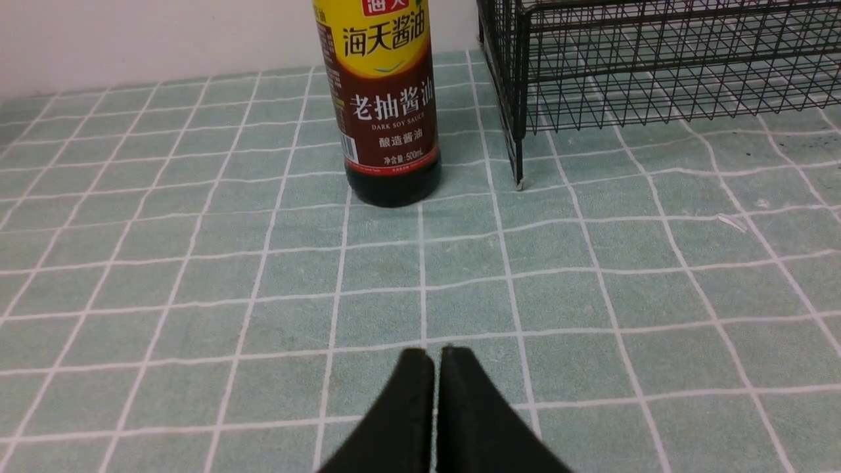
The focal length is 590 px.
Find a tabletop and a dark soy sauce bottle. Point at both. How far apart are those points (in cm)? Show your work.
Tabletop: pixel (198, 276), depth ≈ 33.4 cm
Dark soy sauce bottle: pixel (387, 98), depth ≈ 32.2 cm
Gap across the image ≈ 14.5 cm
Depth gap = 33.4 - 32.2 = 1.2 cm
Distance = √(gap across the image² + depth gap²) = √(14.5² + 1.2²) = 14.5 cm
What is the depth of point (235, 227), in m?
0.366
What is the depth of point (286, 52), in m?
0.537
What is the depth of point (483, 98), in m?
0.475
